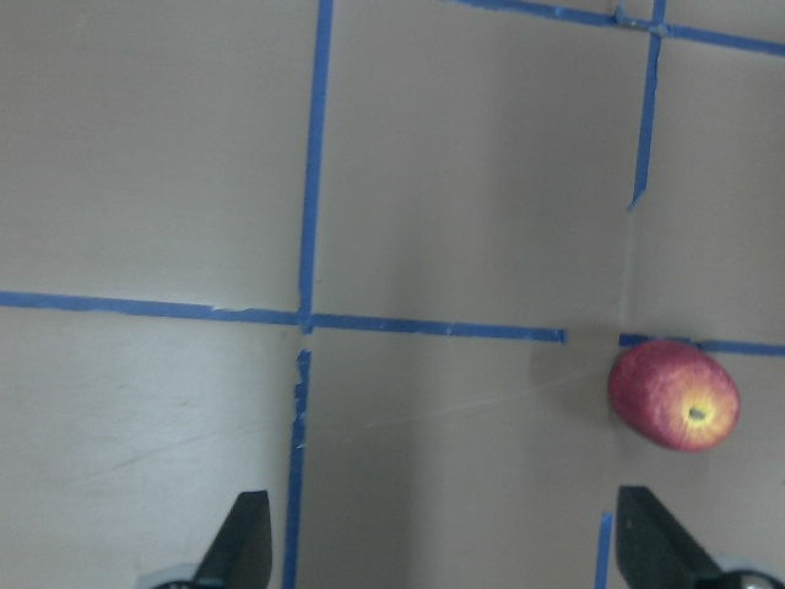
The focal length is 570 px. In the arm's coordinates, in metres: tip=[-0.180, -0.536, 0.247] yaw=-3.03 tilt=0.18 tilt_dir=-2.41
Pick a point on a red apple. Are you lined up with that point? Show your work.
Red apple: pixel (671, 392)
Spot straight below the gripper: (365, 373)
Gap right in the picture: about 0.198 m
Gap up in the picture: about -0.011 m
Picture right, in the arm's axes = (cos(yaw), sin(yaw)) = (cos(-3.03), sin(-3.03)) = (-0.994, -0.111)
Picture up, in the arm's axes = (-sin(yaw), cos(yaw)) = (0.111, -0.994)
Move = gap right * picture right + gap up * picture up = 0.198 * (-0.994, -0.111) + (-0.011) * (0.111, -0.994) = (-0.198, -0.011) m
Target = tip + move = (-0.180, -0.536) + (-0.198, -0.011) = (-0.378, -0.547) m
Distance to move = sqrt((-0.198)^2 + (-0.011)^2) = 0.198 m
Lined up (within 0.02 m)? 0.198 >= 0.02, so no
